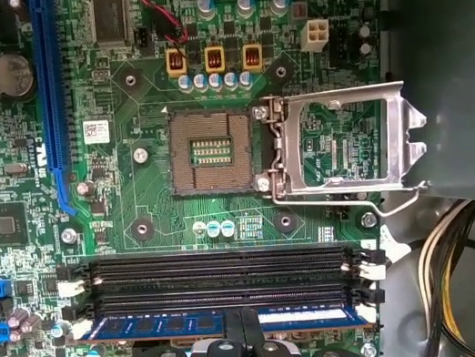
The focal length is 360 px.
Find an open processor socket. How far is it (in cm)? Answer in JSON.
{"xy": [211, 151], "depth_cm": 18.1}
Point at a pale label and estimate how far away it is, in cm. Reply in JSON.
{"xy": [305, 315], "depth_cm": 17.6}
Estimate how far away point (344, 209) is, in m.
0.182
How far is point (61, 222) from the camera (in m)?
0.187
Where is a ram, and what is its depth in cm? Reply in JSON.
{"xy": [195, 324], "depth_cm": 17.5}
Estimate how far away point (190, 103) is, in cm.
17.8
